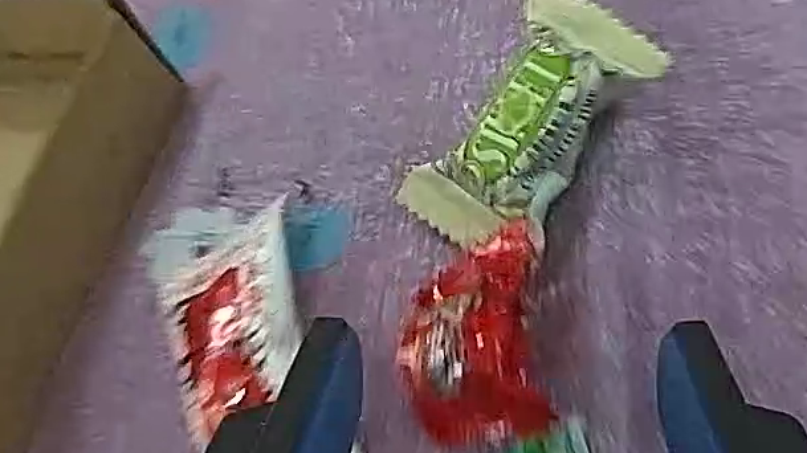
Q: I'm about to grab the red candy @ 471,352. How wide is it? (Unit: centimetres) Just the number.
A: 2.4
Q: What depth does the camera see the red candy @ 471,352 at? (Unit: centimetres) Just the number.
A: 13.3
